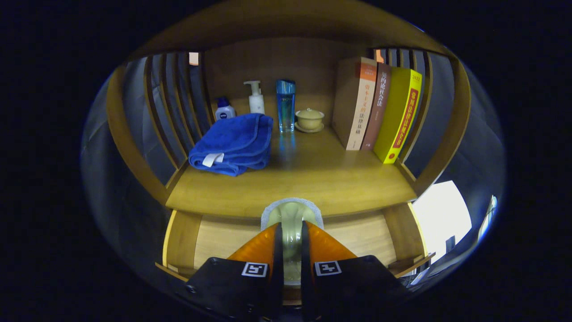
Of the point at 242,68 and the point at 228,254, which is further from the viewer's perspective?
the point at 242,68

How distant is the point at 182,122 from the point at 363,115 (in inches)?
17.50

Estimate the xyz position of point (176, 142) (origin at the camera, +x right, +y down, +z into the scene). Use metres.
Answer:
(-0.276, -0.067, 0.273)

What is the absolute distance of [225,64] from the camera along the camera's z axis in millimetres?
305

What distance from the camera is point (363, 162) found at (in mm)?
322

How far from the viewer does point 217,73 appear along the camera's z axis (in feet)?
1.066

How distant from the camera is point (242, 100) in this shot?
0.408 metres

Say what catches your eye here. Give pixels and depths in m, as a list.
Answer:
- tall blue bottle (285, 105): 0.379 m
- wooden countertop (313, 179): 0.283 m
- drawer (223, 239): 0.293 m
- saucer (310, 129): 0.414 m
- small white bottle (224, 109): 0.383 m
- folded blue towel (234, 143): 0.285 m

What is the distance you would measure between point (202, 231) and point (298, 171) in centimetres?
31.4

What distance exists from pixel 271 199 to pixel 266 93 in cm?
36.1

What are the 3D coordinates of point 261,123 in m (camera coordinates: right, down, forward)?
(-0.065, -0.114, 0.320)

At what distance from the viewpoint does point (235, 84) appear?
0.365m

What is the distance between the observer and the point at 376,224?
1.028 feet

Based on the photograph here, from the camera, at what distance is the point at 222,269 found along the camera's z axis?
0.172 ft

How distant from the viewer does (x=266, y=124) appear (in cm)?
32.3

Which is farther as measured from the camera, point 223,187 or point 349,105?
point 349,105

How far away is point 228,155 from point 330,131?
32.3 cm
